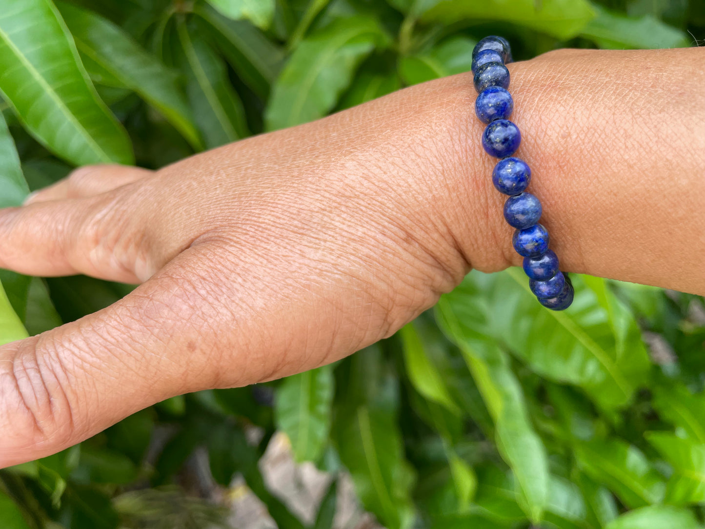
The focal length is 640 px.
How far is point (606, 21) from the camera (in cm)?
21.6
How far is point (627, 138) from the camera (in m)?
0.141
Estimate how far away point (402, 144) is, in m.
0.157
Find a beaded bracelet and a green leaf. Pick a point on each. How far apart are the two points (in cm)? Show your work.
Beaded bracelet: at (516, 173), depth ~ 14.6 cm
Green leaf: at (500, 397), depth ~ 21.7 cm
Offset in the image plane ~ 6.7 cm
Depth offset = 21.7 - 14.6 = 7.1 cm
Straight-line distance = sqrt(offset in the image plane**2 + depth offset**2) = sqrt(6.7**2 + 7.1**2) = 9.8 cm
